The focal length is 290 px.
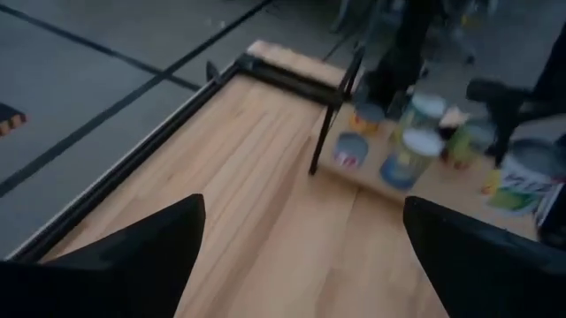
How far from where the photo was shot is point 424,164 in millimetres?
458

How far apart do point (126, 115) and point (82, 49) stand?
88.5cm

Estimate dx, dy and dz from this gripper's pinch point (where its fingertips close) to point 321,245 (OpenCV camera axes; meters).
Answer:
(0.051, 0.120, 0.367)

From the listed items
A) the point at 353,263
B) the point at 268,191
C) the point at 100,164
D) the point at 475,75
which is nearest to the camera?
the point at 353,263

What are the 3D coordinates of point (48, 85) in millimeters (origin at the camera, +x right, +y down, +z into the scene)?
(-1557, -504, 1863)

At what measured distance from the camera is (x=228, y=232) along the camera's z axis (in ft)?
1.542

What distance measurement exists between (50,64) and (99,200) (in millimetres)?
2163

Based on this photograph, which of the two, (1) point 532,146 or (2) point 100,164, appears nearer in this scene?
(1) point 532,146

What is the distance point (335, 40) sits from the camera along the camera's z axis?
275.8 cm

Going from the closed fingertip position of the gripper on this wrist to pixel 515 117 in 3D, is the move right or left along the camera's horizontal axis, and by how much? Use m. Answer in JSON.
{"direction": "right", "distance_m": 0.245}

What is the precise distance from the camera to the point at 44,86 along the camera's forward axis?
72.93 inches

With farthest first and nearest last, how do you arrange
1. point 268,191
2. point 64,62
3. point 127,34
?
point 127,34
point 64,62
point 268,191

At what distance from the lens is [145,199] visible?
489 millimetres

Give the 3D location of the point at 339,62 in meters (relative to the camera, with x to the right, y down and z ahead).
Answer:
(0.479, -0.878, 2.520)

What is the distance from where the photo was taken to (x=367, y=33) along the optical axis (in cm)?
283.4

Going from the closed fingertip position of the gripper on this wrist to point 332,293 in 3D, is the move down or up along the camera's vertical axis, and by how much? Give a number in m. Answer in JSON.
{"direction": "down", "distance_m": 0.180}

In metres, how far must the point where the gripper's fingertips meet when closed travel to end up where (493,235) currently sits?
0.057

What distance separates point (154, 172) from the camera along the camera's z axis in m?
0.525

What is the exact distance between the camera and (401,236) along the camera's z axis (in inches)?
19.97

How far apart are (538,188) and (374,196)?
0.266m

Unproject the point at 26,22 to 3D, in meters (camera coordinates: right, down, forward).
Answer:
(-2.065, -1.116, 2.276)

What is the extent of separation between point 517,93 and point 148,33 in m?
2.744

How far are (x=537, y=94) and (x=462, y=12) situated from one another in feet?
10.285

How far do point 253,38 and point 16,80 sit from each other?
5.719 feet

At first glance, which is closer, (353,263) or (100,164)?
(353,263)

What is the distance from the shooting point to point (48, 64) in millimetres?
1992

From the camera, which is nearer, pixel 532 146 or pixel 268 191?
pixel 532 146
